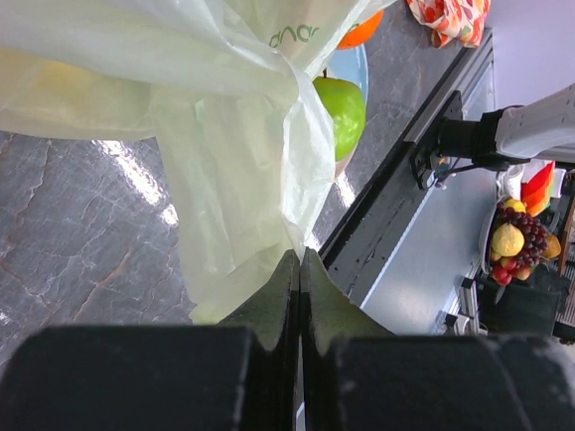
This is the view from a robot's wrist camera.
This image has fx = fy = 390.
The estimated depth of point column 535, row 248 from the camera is 0.919 meters.
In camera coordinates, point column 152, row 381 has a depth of 0.031 meters.
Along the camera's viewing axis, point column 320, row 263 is 0.131 meters out.
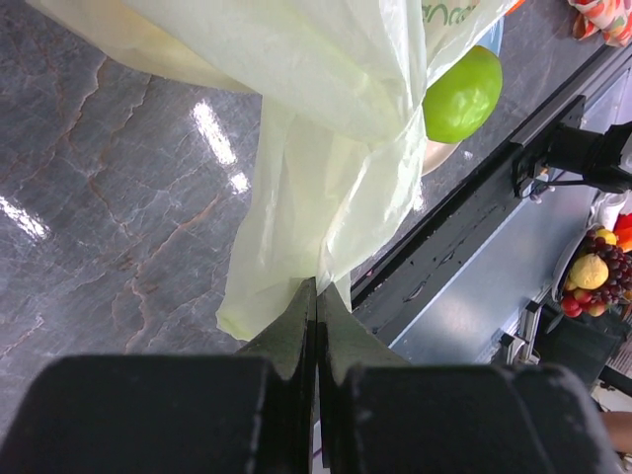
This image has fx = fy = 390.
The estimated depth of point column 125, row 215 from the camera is 0.227 meters.
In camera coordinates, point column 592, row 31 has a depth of 0.503 meters.
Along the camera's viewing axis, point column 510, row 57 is 0.433 meters out.
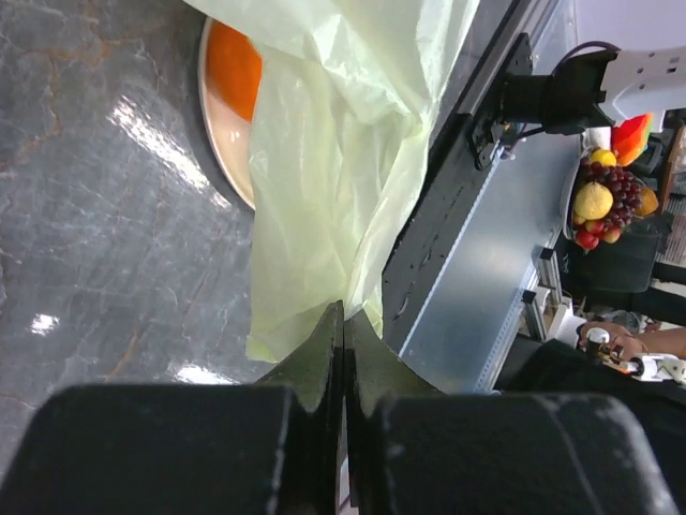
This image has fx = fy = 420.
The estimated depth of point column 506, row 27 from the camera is 0.572 meters.
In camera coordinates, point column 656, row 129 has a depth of 1.306 meters.
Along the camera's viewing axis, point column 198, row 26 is 0.256 meters out.
